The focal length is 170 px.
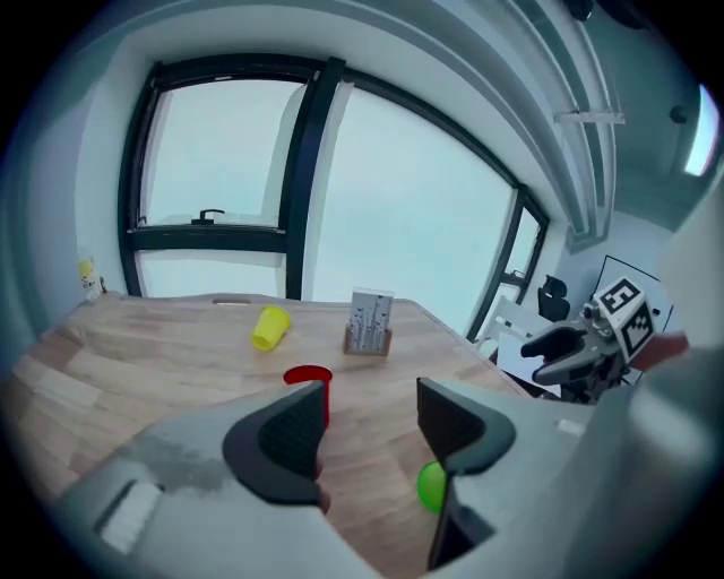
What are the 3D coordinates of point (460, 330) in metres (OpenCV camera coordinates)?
(0.969, 0.383, 1.596)

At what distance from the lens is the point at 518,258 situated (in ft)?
4.777

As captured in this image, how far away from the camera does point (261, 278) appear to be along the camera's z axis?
0.763 metres

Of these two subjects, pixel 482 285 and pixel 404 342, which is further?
pixel 482 285

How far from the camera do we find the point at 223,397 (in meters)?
0.197

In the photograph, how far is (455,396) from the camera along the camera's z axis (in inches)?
2.44

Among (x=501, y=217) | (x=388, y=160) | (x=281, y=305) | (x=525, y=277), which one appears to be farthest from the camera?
(x=525, y=277)

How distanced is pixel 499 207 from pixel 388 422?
1669 mm

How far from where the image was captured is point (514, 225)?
116.0 cm

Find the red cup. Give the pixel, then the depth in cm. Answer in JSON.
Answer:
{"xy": [308, 373], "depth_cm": 21.9}

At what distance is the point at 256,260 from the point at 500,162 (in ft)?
5.697

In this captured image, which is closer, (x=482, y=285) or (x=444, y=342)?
(x=444, y=342)

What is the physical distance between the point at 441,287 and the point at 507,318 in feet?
1.813

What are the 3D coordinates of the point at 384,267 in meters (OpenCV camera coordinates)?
(0.106, -0.153, 0.997)

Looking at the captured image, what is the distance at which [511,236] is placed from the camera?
3.916 ft

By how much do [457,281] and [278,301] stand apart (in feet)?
4.138

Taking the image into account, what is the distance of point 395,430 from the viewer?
0.713 feet

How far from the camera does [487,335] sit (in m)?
0.800
